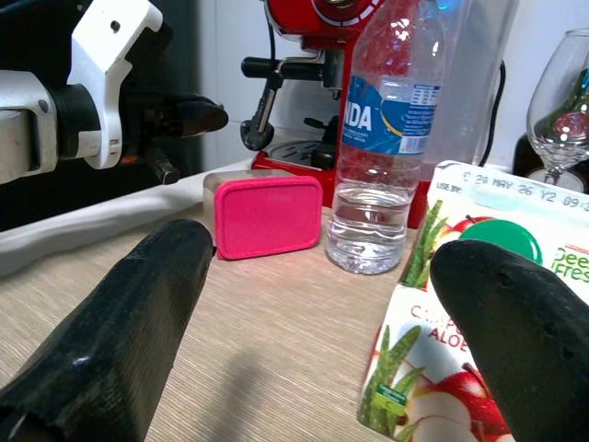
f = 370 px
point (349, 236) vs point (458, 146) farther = point (458, 146)
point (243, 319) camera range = 23 centimetres
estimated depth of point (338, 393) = 18 centimetres
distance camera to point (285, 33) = 39 centimetres
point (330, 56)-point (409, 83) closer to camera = point (409, 83)
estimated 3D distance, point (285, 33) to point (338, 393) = 35 centimetres
